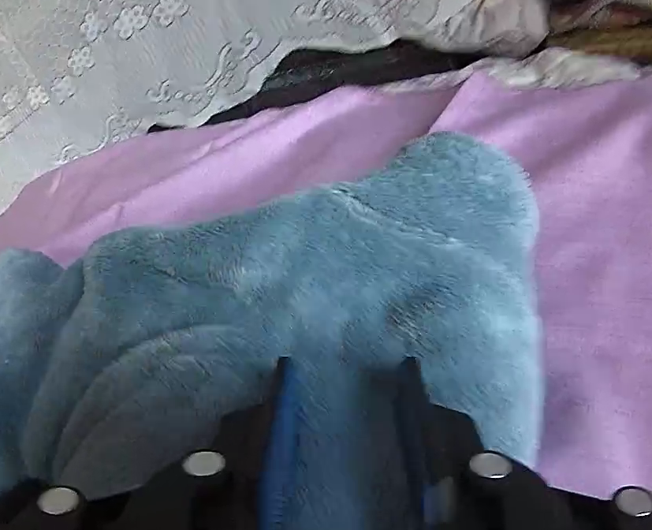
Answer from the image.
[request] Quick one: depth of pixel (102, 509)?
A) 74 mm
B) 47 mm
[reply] A
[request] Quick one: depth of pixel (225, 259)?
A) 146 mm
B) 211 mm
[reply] A
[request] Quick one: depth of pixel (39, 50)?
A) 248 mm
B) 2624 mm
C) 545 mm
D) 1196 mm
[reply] C
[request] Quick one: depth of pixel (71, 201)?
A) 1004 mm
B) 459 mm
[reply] B
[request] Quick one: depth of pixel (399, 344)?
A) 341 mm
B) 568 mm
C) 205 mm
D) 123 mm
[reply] D
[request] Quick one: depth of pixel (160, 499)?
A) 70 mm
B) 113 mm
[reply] A
